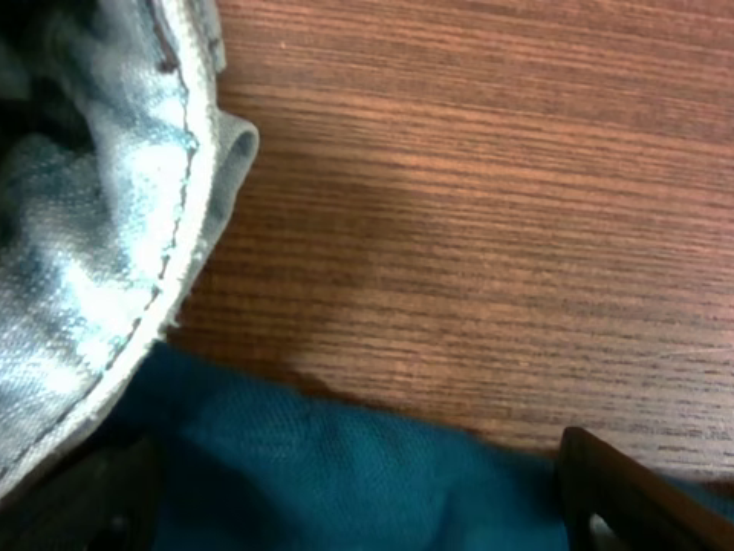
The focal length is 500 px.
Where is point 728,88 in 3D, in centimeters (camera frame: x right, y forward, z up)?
(9.5, 13.0, 4.9)

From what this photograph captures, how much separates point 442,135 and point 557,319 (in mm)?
52

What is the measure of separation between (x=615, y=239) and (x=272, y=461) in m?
0.10

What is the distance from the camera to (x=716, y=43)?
0.430 feet

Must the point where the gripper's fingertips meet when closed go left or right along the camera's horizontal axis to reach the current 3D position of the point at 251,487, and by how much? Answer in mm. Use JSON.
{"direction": "left", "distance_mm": 23}

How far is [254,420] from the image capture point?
105mm

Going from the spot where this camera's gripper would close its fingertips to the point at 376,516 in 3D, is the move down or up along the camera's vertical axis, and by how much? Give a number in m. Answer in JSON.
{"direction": "down", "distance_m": 0.018}

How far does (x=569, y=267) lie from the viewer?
0.395ft

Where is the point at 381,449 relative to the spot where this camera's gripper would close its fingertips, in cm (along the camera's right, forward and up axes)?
(0.5, 1.2, -0.4)

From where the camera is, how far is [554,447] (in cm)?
11.5

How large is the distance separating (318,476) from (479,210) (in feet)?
0.23

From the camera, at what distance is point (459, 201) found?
121mm

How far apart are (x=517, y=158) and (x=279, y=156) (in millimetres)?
59

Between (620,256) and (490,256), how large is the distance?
33 millimetres

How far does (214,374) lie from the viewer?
0.11 meters

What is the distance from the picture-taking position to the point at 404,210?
120 millimetres

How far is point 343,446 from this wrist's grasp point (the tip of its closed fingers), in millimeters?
12

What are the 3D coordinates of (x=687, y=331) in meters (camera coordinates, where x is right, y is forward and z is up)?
(0.078, 0.120, -0.014)

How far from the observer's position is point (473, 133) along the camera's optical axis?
12.3cm

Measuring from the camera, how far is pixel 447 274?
0.388 feet

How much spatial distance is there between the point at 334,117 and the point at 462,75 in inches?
1.35

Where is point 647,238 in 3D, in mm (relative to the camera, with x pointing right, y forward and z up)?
(70, 123, 9)
